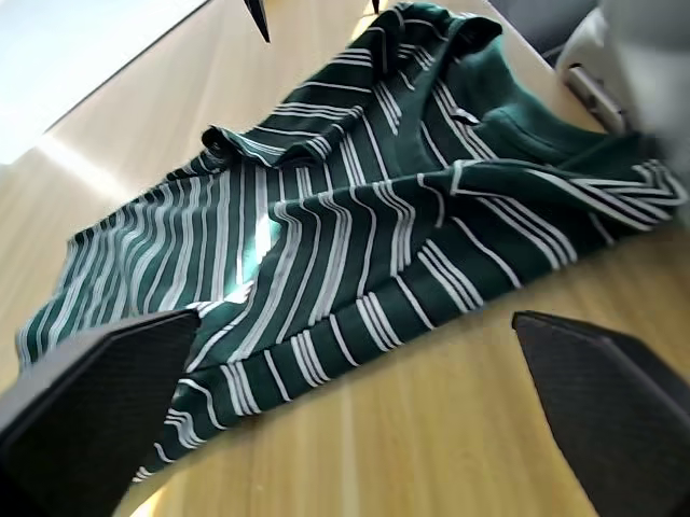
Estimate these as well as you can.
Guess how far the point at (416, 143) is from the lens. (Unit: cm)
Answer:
approximately 18.6 cm
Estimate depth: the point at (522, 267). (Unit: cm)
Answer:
approximately 12.6 cm
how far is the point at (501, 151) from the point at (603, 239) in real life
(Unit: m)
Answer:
approximately 0.061 m
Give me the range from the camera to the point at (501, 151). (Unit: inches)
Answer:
approximately 6.1 in
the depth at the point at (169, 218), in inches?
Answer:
approximately 11.1 in
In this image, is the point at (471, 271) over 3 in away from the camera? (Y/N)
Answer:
Y
